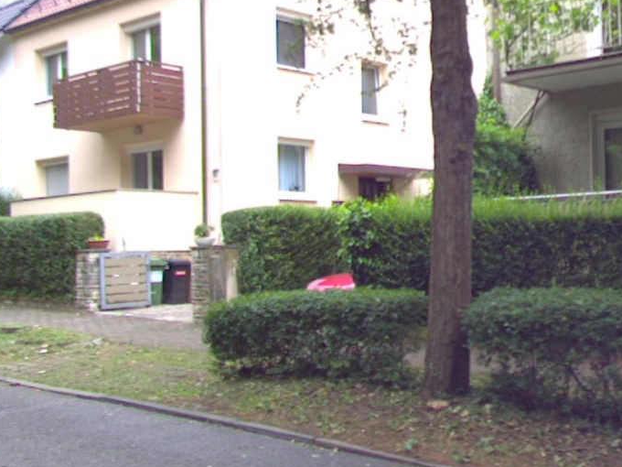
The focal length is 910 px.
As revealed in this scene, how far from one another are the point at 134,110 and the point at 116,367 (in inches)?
408

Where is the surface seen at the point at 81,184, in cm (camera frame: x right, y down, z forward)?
(-553, -121, 2426)

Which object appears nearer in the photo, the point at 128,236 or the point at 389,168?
the point at 128,236

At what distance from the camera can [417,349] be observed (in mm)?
7847

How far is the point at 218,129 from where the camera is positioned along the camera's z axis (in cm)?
2010

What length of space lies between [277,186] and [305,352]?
12.9 m

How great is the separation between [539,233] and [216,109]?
10.9 metres

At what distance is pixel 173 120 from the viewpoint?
21.3 meters

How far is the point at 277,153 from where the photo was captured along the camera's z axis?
21383mm

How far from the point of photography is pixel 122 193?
63.8 ft

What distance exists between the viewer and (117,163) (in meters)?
23.1

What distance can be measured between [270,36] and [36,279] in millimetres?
7001

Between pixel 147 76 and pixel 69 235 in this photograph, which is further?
pixel 147 76

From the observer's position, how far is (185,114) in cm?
2102

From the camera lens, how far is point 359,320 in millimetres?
7878

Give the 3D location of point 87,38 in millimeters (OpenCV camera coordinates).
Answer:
(-5385, -4701, 24067)

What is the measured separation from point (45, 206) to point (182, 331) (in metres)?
7.88

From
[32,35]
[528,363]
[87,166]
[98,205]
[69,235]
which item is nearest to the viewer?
[528,363]

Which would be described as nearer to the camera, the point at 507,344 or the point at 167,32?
the point at 507,344

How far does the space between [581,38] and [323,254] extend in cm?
624

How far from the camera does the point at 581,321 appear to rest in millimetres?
5981

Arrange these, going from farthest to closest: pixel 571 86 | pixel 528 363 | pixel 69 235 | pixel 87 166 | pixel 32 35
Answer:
pixel 32 35 → pixel 87 166 → pixel 69 235 → pixel 571 86 → pixel 528 363

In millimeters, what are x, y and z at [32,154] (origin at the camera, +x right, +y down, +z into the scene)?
(-7205, -2068, 26104)
